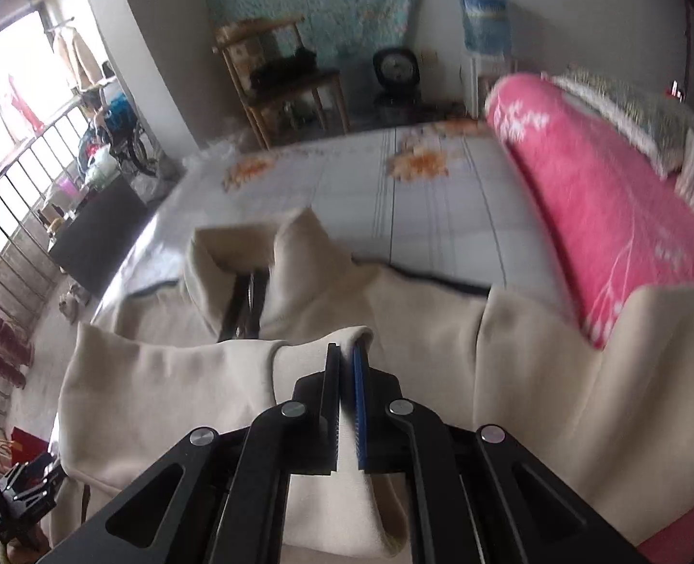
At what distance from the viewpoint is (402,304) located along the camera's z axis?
0.754 feet

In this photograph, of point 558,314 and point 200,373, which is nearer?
point 558,314

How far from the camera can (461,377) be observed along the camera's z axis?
0.618 ft

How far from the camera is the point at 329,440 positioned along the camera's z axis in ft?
0.232

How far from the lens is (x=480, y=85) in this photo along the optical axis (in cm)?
119.5

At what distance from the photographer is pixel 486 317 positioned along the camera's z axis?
0.630 feet

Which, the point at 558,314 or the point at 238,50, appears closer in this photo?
the point at 558,314

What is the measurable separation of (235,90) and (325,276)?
6.214ft

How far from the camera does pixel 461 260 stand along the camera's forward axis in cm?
24.8

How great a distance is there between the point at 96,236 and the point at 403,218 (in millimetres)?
1480

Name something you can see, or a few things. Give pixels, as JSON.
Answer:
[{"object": "rolled pink blanket", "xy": [612, 212]}]

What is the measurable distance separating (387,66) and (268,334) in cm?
157.5

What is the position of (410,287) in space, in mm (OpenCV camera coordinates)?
(50, 5, 230)

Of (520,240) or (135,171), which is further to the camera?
(135,171)

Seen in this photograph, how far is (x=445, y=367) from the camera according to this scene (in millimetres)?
198

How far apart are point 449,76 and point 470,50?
0.254m

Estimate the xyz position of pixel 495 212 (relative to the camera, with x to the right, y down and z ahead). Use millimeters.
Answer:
(150, -70, 267)

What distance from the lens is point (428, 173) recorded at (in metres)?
0.335
